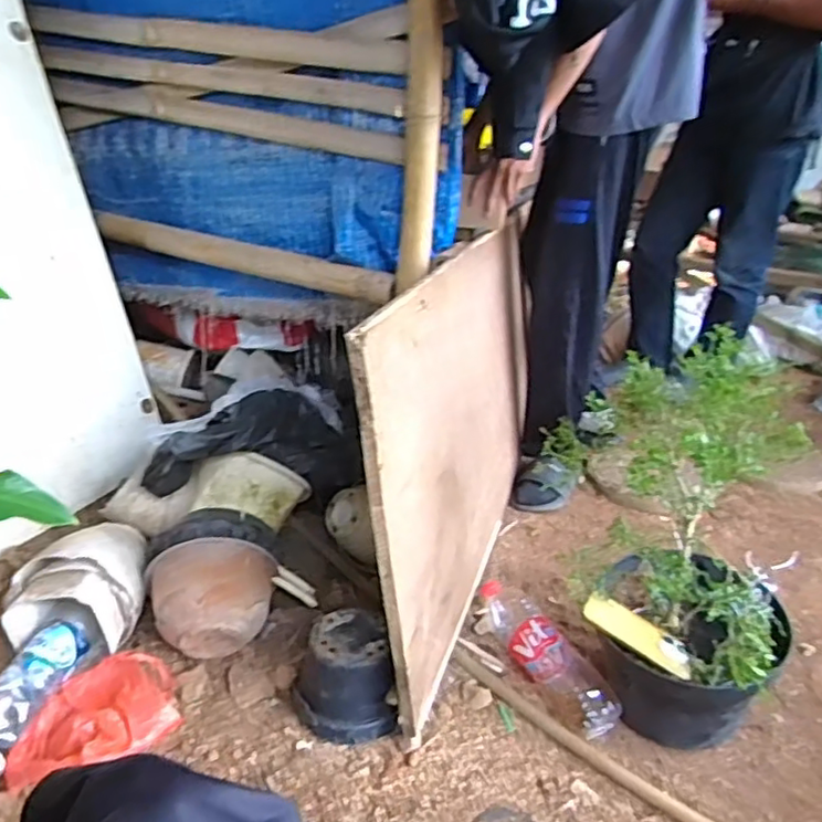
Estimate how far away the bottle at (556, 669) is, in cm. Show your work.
Edges: (480, 587), (613, 730)
Actual size ≈ 32.9 cm
Size in the image = √((613 - 480)² + (730 - 587)²) = 195 px
Focal length ≈ 700 px
Distance from the camera = focal length · actual size / size in the image = 700 · 32.9 / 195 = 118.1 cm
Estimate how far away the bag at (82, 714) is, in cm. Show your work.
Edges: (6, 759), (177, 702)
Actual size ≈ 26.5 cm
Size in the image = √((177 - 6)² + (759 - 702)²) = 180 px
Distance from the camera = focal length · actual size / size in the image = 700 · 26.5 / 180 = 103.1 cm
